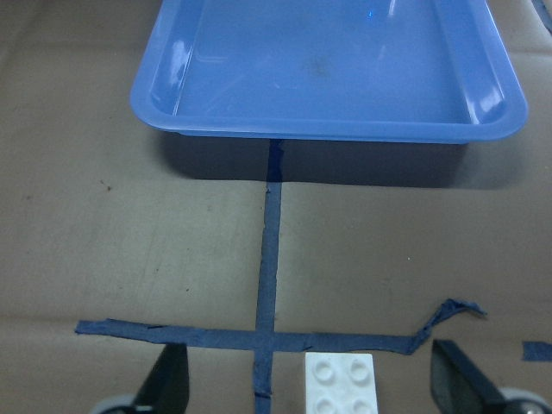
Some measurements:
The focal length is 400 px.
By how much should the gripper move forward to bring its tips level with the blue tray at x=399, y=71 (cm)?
To be level with the blue tray at x=399, y=71, the gripper must still advance 17.9 centimetres.
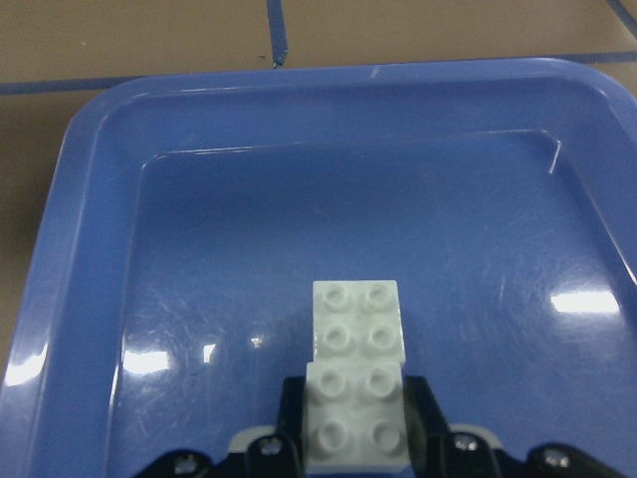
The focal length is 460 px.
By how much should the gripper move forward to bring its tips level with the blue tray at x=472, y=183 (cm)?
To be level with the blue tray at x=472, y=183, the gripper must still advance 7.6 centimetres.
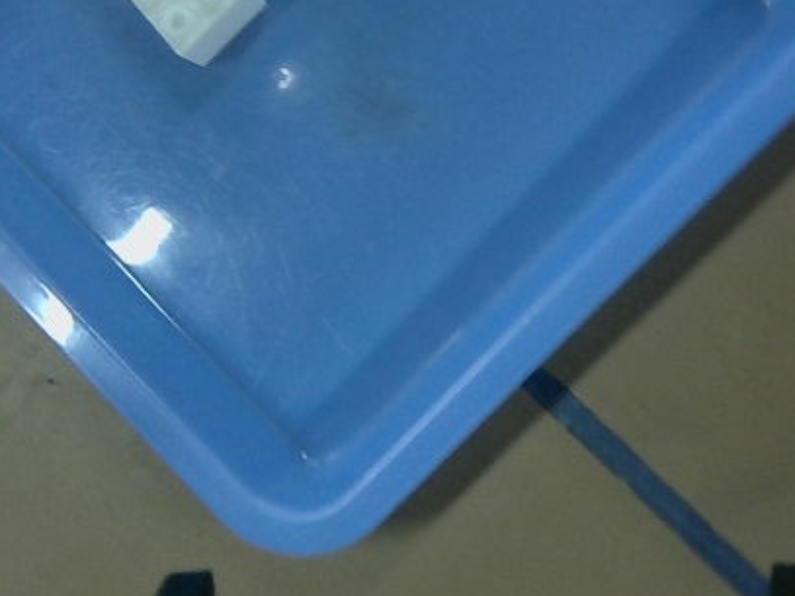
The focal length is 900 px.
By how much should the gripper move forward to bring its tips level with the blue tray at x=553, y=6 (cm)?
To be level with the blue tray at x=553, y=6, the gripper must still advance 15.0 centimetres.
